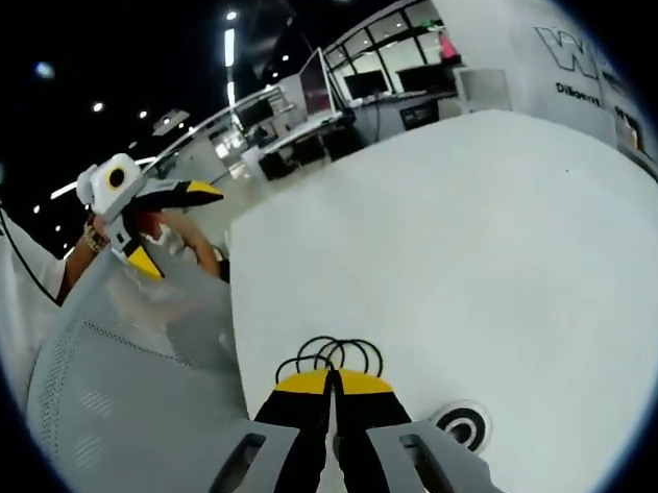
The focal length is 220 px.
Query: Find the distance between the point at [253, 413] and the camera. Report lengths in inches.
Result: 5.5
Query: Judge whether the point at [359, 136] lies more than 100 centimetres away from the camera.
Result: yes
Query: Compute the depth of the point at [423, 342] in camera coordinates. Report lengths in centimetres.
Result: 14.1
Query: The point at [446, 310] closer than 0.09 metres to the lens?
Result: no
